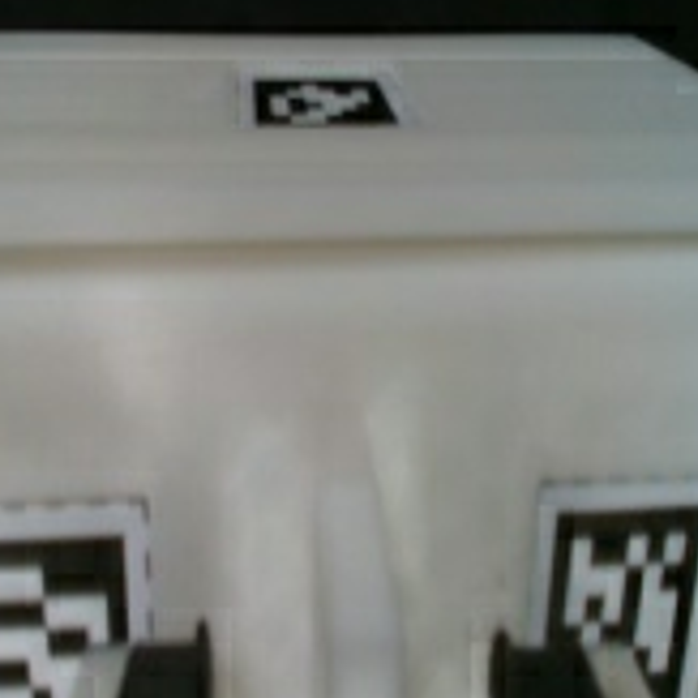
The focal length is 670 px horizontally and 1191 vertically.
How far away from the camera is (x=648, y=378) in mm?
85

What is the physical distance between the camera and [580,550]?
8.9 cm

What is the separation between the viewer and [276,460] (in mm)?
80

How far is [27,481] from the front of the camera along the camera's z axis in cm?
7.7

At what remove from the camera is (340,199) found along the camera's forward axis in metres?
0.077

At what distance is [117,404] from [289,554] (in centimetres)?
2.3

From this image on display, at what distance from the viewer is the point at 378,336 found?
7.9 centimetres

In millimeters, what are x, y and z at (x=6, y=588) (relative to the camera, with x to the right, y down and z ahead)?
(-41, 16, 79)

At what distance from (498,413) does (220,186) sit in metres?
0.037

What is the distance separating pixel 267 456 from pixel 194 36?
6.1 centimetres

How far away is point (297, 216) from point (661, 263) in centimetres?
4.3

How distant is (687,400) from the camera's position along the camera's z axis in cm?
8.6

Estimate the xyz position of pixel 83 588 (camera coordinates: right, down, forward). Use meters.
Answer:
(-0.032, 0.016, 0.081)

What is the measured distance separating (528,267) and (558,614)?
2.8 cm

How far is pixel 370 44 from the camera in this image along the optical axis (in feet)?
0.407

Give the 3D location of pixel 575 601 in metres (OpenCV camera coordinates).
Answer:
(0.030, 0.019, 0.091)

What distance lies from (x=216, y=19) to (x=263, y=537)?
0.063 metres

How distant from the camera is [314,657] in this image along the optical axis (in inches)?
3.42
